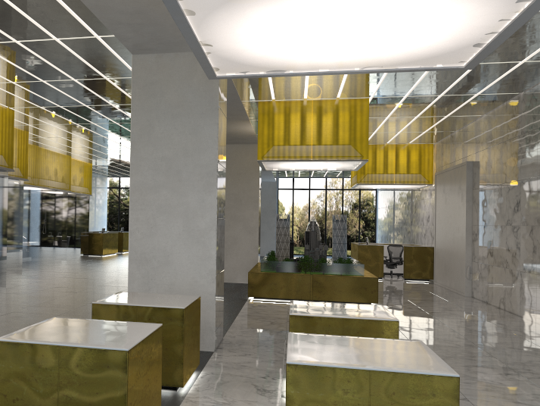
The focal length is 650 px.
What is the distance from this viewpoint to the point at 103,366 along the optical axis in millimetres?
5508

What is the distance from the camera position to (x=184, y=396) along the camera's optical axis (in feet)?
27.6

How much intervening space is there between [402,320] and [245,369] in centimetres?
756

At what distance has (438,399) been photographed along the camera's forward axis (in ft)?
17.7

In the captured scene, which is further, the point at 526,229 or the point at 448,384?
the point at 526,229

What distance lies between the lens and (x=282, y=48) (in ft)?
23.3

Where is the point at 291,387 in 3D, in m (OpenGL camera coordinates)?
(0.16, -1.50, -5.44)

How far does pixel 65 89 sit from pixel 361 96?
27.1 feet

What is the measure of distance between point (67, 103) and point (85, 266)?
1367 cm

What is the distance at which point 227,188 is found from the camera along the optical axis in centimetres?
2544

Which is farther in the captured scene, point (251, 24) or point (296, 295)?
point (296, 295)

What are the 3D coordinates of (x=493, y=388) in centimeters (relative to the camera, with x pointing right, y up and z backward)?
(307, -266, -1021)

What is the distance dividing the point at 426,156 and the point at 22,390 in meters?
26.4

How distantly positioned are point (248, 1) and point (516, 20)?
2.44m

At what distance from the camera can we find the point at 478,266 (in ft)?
75.9

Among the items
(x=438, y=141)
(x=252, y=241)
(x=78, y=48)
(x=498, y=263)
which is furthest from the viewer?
(x=438, y=141)

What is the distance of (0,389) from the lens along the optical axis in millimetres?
5530

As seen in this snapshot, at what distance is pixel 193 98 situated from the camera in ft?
38.3

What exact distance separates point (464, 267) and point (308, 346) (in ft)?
61.7

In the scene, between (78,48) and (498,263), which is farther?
(498,263)

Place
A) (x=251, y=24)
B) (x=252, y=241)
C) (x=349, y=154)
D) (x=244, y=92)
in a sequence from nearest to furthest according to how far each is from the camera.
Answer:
(x=251, y=24) → (x=244, y=92) → (x=349, y=154) → (x=252, y=241)

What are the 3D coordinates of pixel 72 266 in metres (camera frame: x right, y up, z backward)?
(-9.63, -3.13, -30.65)

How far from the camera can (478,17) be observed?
6.35m
